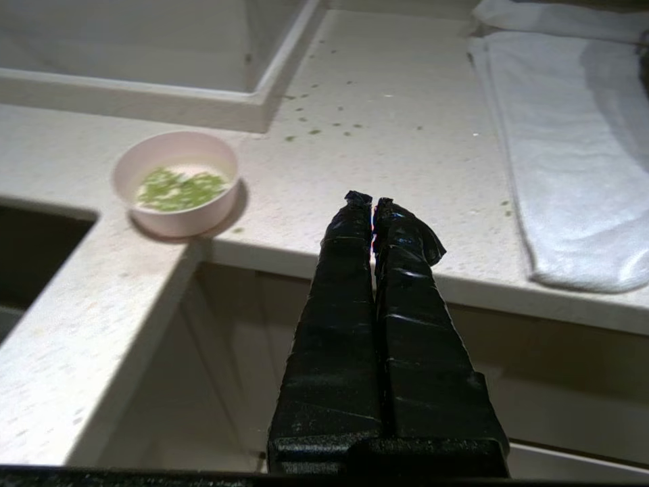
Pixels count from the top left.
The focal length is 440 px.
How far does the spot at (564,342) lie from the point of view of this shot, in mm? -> 440 mm
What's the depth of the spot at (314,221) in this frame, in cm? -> 43.5 cm
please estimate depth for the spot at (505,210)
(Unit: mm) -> 448 mm
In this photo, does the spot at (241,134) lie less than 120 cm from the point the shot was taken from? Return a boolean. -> true
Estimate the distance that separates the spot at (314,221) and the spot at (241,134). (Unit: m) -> 0.173 m
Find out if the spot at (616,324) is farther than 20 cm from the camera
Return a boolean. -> true
